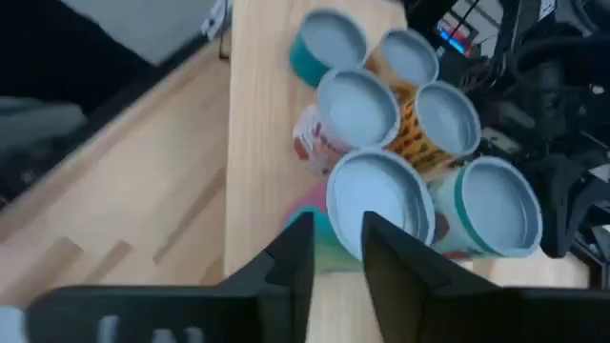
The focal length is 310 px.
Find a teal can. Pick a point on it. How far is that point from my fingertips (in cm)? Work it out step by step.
Where the fingertips would meet: pixel (342, 224), depth ≈ 10.9 cm
Teal can: pixel (329, 46), depth ≈ 25.0 cm
Forward = object depth − fingertip depth = 25.0 − 10.9 = 14.1 cm
Right of the fingertips ≈ 0.3 cm
Down from the fingertips ≈ -12.1 cm
Distance = √(forward² + right² + down²) = √(14.1² + 0.3² + (-12.1)²) = 18.6 cm
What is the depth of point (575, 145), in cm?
25.7
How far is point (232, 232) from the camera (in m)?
0.205
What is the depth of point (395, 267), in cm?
7.5
